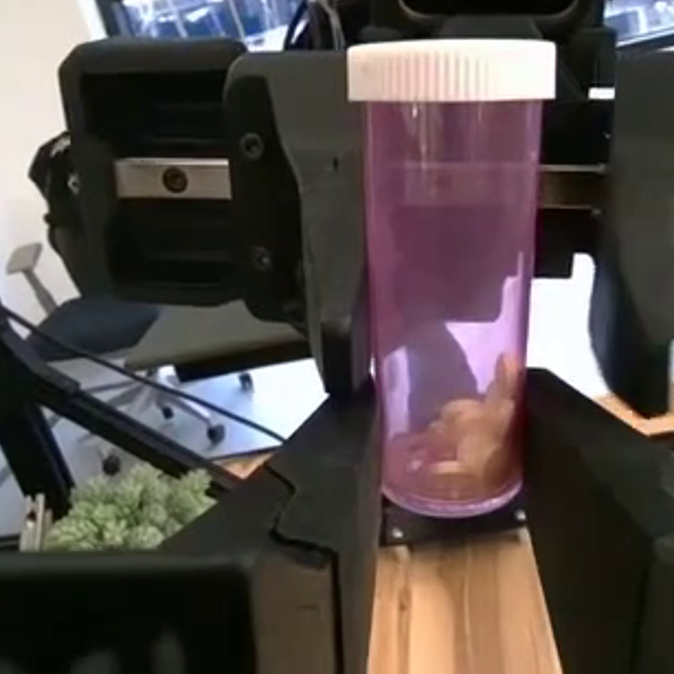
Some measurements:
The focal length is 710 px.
[request] Tell me the distance between the camera and the white cap seen at 409,71. Answer in cm. Roughly is fine.
[reply] ~8 centimeters
[request] What distance separates the pink bottle seen at 448,93 from the camera, in cm? Roughly is fine.
[reply] ~8 centimeters
